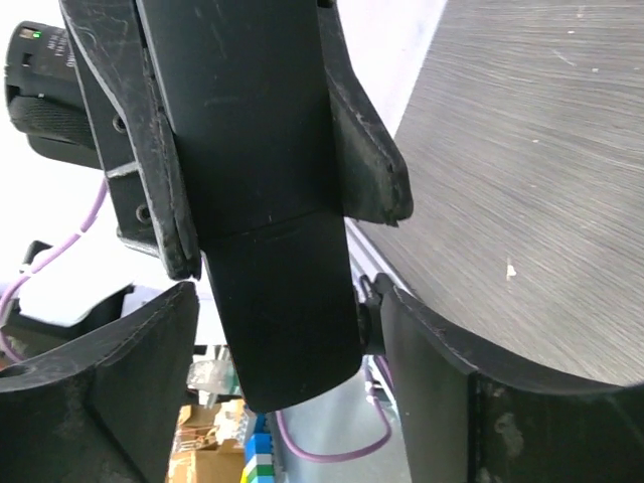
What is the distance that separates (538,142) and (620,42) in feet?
0.316

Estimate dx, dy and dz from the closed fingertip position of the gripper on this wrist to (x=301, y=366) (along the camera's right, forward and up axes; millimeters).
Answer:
(5, -21, -20)

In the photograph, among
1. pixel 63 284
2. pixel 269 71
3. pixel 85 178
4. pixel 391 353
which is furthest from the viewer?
pixel 85 178

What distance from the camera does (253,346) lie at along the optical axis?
0.122m

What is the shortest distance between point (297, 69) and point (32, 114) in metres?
0.166

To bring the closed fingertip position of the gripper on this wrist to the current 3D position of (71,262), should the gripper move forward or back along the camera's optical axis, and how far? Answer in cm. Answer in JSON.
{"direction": "forward", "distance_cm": 20.2}

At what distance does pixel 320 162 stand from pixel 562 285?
1.104ft

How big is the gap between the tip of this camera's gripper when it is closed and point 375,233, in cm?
53.5

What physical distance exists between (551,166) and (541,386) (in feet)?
1.297

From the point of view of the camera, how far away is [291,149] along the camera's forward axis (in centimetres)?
10.8

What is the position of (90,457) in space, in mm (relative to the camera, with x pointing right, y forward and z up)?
(-37, 66, -34)

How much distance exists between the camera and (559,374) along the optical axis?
0.076 metres

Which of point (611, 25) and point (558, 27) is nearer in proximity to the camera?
point (611, 25)

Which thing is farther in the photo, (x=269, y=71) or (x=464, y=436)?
(x=269, y=71)

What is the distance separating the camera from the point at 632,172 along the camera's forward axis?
339 mm

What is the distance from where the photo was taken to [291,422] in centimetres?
83.1

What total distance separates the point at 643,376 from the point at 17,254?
0.819m

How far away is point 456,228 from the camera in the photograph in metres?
0.507

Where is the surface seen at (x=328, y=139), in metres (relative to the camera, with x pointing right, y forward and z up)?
(0.001, 0.109, 0.026)

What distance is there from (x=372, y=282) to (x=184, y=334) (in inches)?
20.73

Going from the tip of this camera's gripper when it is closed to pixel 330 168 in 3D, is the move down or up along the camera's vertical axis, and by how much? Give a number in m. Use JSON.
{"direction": "up", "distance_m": 0.036}

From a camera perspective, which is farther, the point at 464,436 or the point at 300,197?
the point at 300,197

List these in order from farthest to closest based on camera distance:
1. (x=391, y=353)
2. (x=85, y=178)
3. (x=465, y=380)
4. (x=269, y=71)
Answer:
1. (x=85, y=178)
2. (x=391, y=353)
3. (x=269, y=71)
4. (x=465, y=380)

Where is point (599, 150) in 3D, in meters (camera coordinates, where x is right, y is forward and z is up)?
(0.226, 0.366, 0.075)

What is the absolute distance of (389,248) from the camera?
627 millimetres

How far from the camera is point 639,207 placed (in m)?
0.329

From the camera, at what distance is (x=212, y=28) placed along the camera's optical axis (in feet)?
0.306
